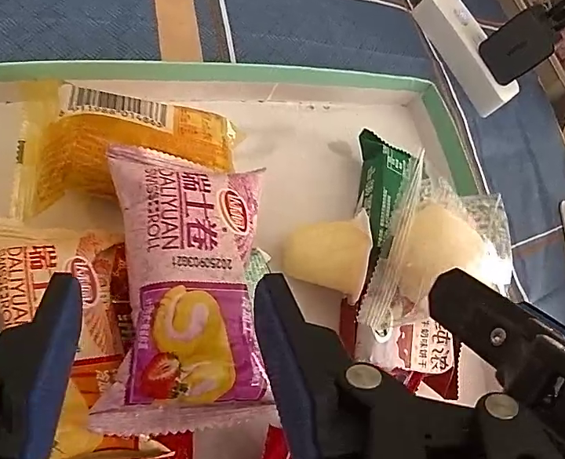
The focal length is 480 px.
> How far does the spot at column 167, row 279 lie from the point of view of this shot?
145 mm
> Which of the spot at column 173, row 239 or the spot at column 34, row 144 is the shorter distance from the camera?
The spot at column 173, row 239
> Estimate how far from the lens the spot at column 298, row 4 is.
320 mm
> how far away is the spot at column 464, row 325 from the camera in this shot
145 mm
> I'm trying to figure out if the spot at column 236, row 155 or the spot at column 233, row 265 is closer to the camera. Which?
The spot at column 233, row 265
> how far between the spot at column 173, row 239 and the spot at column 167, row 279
13 mm
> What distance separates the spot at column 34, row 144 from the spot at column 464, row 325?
175 mm
